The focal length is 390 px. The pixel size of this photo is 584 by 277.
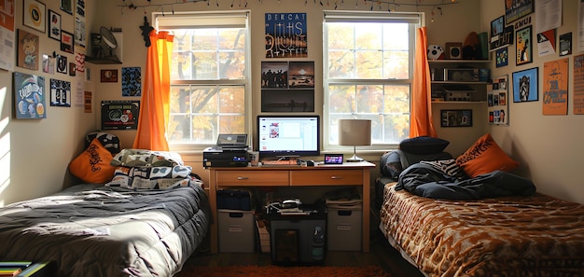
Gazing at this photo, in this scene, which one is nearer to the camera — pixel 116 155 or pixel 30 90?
pixel 30 90

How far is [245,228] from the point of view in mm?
3189

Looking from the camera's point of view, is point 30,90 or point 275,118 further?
point 275,118

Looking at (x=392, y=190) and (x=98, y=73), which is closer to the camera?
(x=392, y=190)

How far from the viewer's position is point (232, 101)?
370 cm

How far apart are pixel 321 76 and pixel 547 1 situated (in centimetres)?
181

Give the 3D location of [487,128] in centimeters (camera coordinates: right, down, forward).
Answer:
(184, -10, 365)

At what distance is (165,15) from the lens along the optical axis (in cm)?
362

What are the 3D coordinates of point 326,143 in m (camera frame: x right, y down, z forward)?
(0.33, 0.04, 3.68)

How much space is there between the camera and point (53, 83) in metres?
2.98

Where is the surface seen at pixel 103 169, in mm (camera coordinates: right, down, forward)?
(-1587, 259, 3258)

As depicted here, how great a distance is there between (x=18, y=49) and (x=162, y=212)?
1505 mm

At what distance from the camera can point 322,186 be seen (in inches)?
136

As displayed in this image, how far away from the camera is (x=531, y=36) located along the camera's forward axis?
2973 millimetres

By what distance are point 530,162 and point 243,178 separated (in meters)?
2.27

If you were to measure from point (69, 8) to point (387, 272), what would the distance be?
3.27 meters

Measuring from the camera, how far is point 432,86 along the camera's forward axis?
3.67 meters

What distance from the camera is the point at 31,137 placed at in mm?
2795

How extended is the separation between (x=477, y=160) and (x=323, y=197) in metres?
1.35

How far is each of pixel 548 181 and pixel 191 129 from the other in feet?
9.81

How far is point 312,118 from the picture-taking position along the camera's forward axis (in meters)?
3.51
